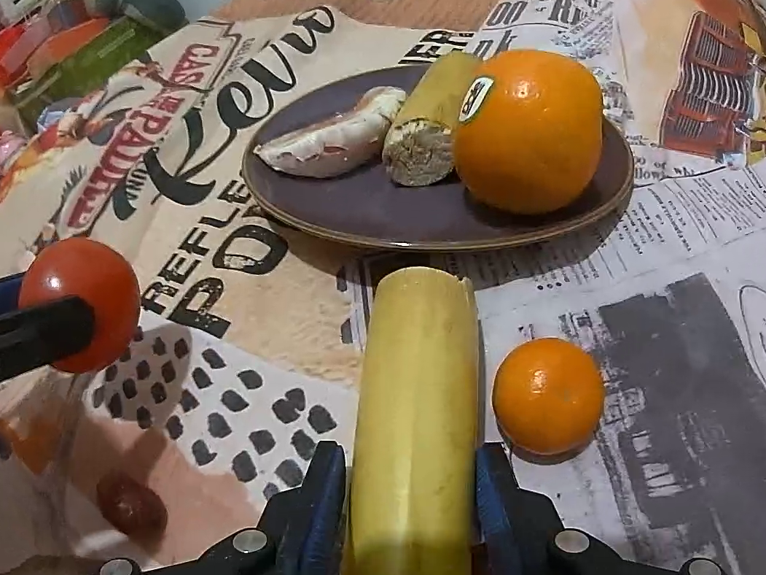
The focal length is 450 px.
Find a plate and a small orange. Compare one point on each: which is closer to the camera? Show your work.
Plate: at (355, 208), depth ≈ 18.7 cm
Small orange: at (549, 389), depth ≈ 11.9 cm
Depths: 11.9 < 18.7
Answer: small orange
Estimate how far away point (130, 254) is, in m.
0.218
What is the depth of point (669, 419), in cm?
13.0
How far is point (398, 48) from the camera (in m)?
0.313
